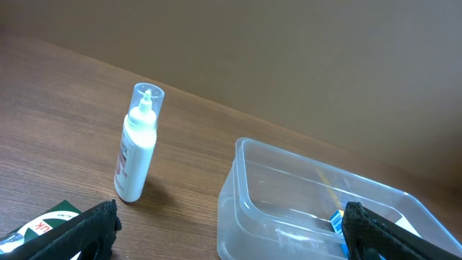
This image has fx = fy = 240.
What's the actual width across the small white bottle seen at (x=138, y=139) (centimeters)? Tell me briefly.
About 3.4 cm.
What's the distance from my viewpoint to the small white bottle seen at (x=138, y=139) (centimeters)? Tell me briefly.
23.5 cm or so.
